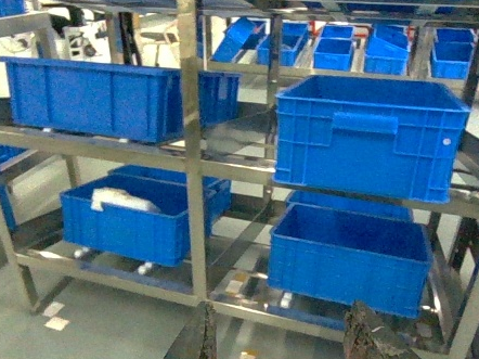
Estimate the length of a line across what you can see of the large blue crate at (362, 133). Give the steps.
True span ≈ 30.3 cm
Edge pixels: (278, 124), (457, 145)
Apparent span = √((457 - 278)² + (145 - 124)²) = 180 px
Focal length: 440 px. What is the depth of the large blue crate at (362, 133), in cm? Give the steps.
Distance from the camera = focal length × true span / apparent span = 440 × 30.3 / 180 = 74.1 cm
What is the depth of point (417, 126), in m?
0.71
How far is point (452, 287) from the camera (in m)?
1.31
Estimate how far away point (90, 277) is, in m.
1.30
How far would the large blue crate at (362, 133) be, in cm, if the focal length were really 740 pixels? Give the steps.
Distance from the camera = focal length × true span / apparent span = 740 × 30.3 / 180 = 124.6 cm
